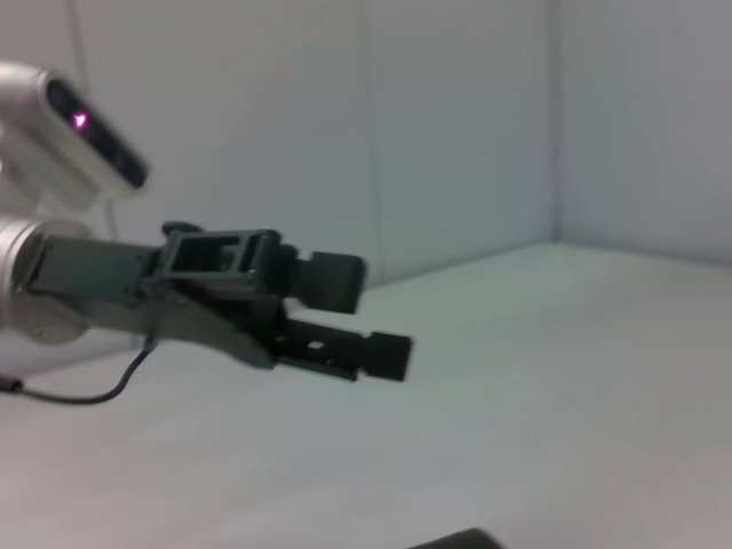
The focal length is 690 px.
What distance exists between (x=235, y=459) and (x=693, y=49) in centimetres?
82.6

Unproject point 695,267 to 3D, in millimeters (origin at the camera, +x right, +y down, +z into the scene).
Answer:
(472, -16, 1022)

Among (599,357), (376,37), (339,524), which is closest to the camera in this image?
(339,524)

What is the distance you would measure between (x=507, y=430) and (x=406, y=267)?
1.778 feet

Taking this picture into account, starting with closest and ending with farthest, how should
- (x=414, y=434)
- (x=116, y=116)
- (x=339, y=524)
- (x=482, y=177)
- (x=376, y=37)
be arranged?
(x=339, y=524) < (x=414, y=434) < (x=116, y=116) < (x=376, y=37) < (x=482, y=177)

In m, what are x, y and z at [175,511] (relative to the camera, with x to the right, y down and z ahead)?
(-0.138, 0.164, 0.488)

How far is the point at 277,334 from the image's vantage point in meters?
0.360

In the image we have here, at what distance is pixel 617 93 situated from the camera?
3.538 ft

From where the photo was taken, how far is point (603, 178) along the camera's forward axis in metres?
1.136

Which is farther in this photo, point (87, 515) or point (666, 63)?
point (666, 63)

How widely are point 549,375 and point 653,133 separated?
21.28 inches

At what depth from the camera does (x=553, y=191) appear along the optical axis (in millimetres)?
1228

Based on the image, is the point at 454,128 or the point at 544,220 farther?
the point at 544,220

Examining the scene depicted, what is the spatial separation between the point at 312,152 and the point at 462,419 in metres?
0.495

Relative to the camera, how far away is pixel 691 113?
99.0 centimetres

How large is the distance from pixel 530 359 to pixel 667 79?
0.535 meters

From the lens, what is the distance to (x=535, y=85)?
1174 millimetres

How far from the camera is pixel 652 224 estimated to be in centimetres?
108.1

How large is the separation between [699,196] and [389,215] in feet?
1.471

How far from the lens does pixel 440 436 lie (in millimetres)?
570

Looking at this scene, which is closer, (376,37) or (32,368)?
(32,368)

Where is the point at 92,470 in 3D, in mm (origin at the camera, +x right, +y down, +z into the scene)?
(-224, 154, 559)

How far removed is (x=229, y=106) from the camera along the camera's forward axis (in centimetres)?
88.1
